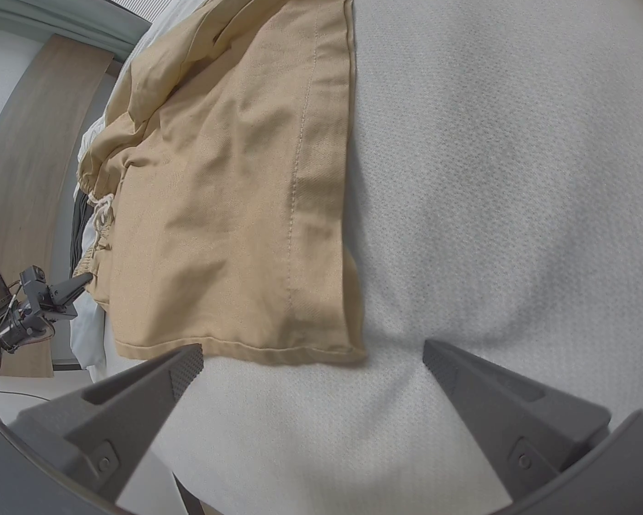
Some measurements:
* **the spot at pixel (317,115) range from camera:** 89 mm
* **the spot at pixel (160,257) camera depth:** 122 mm
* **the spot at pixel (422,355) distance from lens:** 73 mm
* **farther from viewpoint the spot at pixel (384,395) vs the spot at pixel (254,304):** the spot at pixel (254,304)
